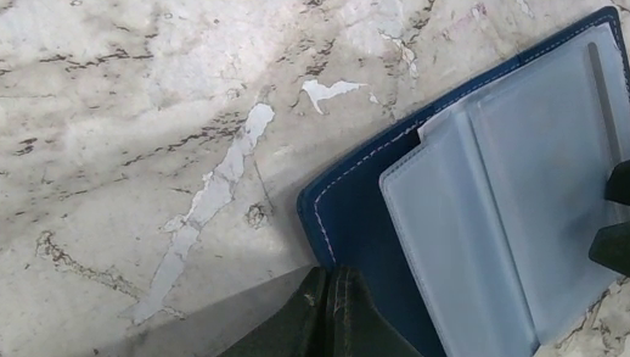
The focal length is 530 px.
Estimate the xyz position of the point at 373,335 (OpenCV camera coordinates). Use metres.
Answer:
(0.010, 0.028, 0.091)

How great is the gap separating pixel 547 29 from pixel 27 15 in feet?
0.55

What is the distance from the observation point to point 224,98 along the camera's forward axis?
138 mm

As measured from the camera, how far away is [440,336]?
16.3cm

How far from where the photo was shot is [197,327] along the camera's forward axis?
13.6cm

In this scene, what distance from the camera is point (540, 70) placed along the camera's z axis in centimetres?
18.6

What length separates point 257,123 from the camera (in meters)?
0.14

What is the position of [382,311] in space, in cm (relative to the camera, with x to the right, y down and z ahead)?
(2.1, 4.0, 15.6)

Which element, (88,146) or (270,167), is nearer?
(88,146)

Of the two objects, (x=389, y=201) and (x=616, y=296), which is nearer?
(x=389, y=201)

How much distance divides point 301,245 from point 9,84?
78 millimetres

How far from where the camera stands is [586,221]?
201 mm

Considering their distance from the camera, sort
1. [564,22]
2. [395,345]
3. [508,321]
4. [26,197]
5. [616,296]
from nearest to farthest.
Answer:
[395,345]
[26,197]
[508,321]
[564,22]
[616,296]

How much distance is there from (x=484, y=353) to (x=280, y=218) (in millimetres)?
86

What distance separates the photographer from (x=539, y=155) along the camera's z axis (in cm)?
18.6

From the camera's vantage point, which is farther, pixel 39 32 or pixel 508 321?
pixel 508 321

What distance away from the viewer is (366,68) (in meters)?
0.16

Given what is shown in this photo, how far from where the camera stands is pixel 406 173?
0.501 ft

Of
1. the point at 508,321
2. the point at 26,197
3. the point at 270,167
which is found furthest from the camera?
the point at 508,321

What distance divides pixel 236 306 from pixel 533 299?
112 mm

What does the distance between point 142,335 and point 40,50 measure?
2.69 inches

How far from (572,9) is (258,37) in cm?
13.2

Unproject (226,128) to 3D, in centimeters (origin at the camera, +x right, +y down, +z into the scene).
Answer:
(-2.2, -1.3, 13.9)
